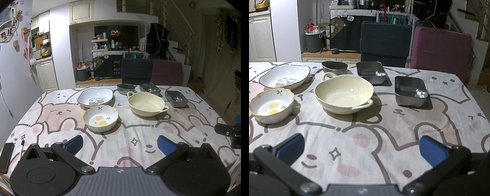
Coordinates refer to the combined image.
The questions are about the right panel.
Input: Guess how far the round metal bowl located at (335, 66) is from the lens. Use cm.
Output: 68.2 centimeters
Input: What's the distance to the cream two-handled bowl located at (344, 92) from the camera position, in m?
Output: 0.565 meters
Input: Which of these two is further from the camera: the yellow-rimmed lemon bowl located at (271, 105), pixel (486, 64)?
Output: pixel (486, 64)
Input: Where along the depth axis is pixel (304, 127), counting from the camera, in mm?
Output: 423 millimeters
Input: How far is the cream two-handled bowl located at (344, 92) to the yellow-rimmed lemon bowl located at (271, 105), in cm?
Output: 23.5 centimeters
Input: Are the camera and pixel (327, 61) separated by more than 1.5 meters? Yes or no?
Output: no
